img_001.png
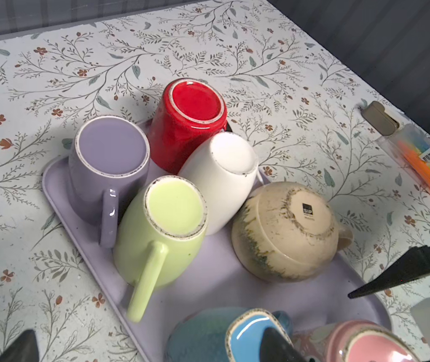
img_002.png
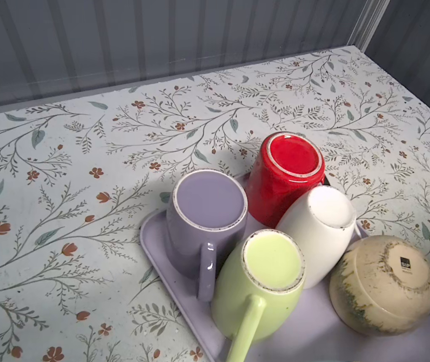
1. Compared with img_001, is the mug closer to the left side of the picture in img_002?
no
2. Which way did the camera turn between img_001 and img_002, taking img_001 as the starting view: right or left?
left
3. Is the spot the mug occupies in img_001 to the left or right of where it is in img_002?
left
